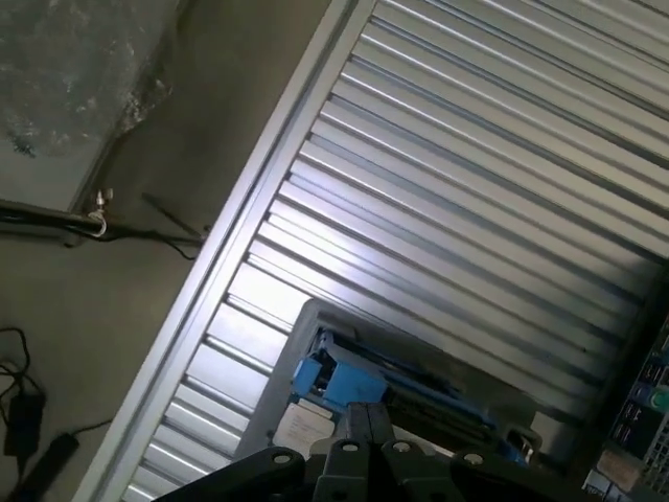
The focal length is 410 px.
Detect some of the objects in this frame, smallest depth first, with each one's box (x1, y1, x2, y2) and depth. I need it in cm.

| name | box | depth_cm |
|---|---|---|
| blue and black device | [292, 329, 526, 464] | 19.4 |
| clear plastic bag | [0, 0, 176, 156] | 101.2 |
| black power adapter | [4, 392, 46, 475] | 116.9 |

